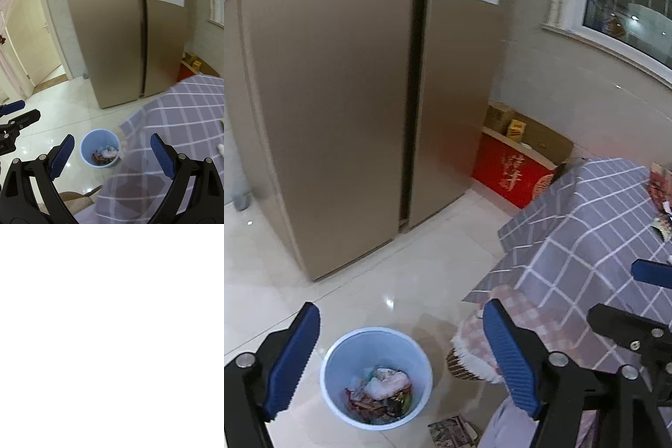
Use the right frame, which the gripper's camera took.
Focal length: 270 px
Distance of the printed wrapper @ [451, 427] from camera < 870 millimeters?
a. Yes b. No
a.
1000 millimeters: is the tall beige fridge @ [345, 95] farther than that from the camera?
a. Yes b. No
b.
From this vantage point, how far off is the light blue bin @ [377, 377]?
a. 390 millimeters b. 1204 millimeters c. 685 millimeters
c.
As seen in the photo, which lies farther from the camera: pixel [386, 68] or the red box @ [512, 172]?
a. pixel [386, 68] b. the red box @ [512, 172]
b.
